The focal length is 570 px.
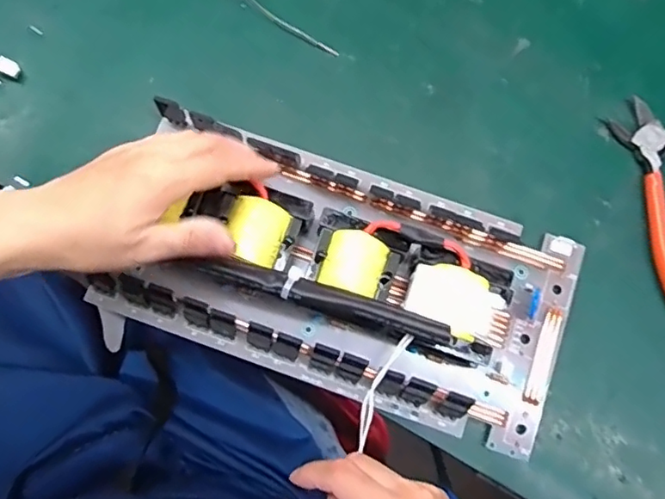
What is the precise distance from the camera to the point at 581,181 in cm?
38.5

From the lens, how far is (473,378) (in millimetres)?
354

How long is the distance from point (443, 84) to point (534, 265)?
13.7 centimetres

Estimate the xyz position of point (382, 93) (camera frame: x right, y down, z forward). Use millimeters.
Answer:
(34, -108, 394)

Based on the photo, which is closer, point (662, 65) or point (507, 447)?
point (507, 447)

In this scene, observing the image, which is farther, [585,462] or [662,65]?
[662,65]

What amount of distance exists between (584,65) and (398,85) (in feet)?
0.421

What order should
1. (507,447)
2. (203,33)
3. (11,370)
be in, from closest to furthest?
1. (507,447)
2. (203,33)
3. (11,370)

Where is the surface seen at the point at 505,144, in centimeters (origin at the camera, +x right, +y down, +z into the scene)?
(11.6, -7.0, 38.7)

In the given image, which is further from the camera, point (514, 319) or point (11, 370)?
point (11, 370)

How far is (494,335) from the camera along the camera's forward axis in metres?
0.358

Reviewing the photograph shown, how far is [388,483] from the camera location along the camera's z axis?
0.280 metres

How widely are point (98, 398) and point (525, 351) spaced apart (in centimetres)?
34.5

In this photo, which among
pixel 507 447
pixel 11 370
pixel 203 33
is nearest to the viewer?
pixel 507 447

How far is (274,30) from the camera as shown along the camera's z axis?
398mm

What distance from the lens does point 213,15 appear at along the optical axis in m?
0.393

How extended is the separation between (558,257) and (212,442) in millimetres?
315

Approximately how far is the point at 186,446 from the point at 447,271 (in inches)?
11.40

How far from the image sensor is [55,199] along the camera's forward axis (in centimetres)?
27.3

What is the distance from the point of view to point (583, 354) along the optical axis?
36.9 centimetres

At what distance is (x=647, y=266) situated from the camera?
0.375 meters

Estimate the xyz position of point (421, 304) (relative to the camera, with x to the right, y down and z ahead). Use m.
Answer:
(0.050, 0.031, 0.324)

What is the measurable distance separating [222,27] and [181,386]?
302 mm
